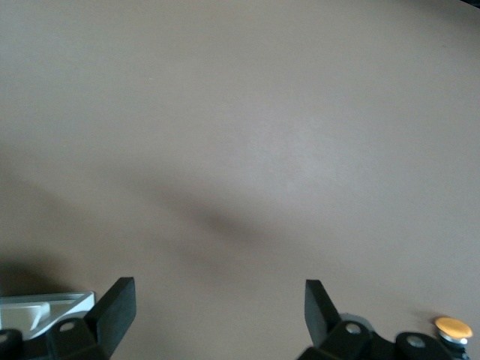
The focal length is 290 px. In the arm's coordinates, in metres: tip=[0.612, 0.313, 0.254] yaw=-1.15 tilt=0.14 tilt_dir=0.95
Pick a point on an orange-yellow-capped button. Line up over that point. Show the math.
Orange-yellow-capped button: pixel (454, 328)
Where the gripper would land: (245, 222)
Gap right in the picture ≈ 0.280 m
Gap up in the picture ≈ -0.141 m
Picture right, in the arm's axes = (cos(yaw), sin(yaw)) = (cos(-1.15), sin(-1.15)) = (0.408, -0.913)
Picture up, in the arm's axes = (-sin(yaw), cos(yaw)) = (0.913, 0.408)
Move = gap right × picture right + gap up × picture up = 0.280 × (0.408, -0.913) + (-0.141) × (0.913, 0.408) = (-0.014, -0.313) m
Goal = tip + move = (0.612, 0.313) + (-0.014, -0.313) = (0.598, 0.000) m
Distance to move = √((-0.014)² + (-0.313)²) = 0.313 m
Lined up before moving (within 0.02 m)? 0.313 ≥ 0.02, so no
